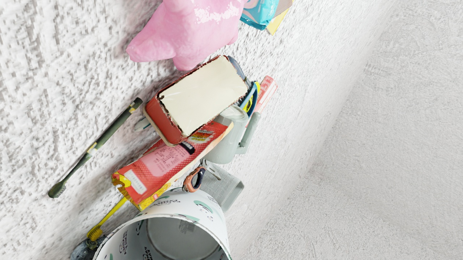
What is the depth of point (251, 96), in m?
0.84
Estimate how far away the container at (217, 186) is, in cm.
86.5
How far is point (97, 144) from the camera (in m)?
0.48
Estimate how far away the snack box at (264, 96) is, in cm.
93.2
